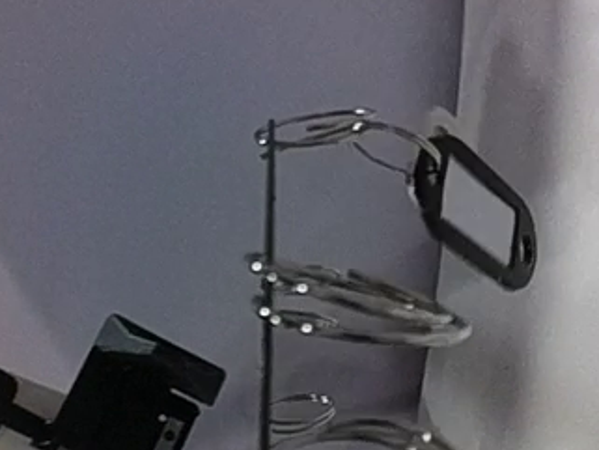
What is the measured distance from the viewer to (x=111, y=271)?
30.13 inches

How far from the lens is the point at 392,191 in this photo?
0.795m

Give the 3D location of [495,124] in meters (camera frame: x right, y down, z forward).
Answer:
(0.201, -0.104, 0.633)

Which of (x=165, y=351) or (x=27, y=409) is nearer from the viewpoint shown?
(x=165, y=351)

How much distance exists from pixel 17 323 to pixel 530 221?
24.12 inches

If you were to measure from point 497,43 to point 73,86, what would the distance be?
19.80 inches

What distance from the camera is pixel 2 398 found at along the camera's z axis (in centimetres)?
28.6

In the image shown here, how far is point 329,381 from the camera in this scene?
0.801 meters

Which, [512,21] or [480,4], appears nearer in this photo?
[512,21]

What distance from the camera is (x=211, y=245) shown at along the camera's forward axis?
78.2 centimetres

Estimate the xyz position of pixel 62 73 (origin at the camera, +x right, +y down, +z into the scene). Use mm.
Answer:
(-295, -193, 751)

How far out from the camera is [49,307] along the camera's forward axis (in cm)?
75.4

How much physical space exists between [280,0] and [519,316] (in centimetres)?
49.1

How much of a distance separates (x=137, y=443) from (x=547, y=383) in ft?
1.088

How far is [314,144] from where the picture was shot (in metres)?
0.782

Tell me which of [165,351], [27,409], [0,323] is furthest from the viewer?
[0,323]

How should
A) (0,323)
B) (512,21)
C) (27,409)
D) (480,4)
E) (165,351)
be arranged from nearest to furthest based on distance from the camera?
1. (165,351)
2. (27,409)
3. (512,21)
4. (480,4)
5. (0,323)

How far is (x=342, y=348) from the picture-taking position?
2.629 ft

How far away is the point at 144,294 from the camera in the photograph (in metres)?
0.772

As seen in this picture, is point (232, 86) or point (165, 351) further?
point (232, 86)

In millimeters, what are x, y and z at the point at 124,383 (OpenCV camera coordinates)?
(-91, 82, 317)

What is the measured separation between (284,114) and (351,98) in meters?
0.088

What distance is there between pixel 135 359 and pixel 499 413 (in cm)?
38.5
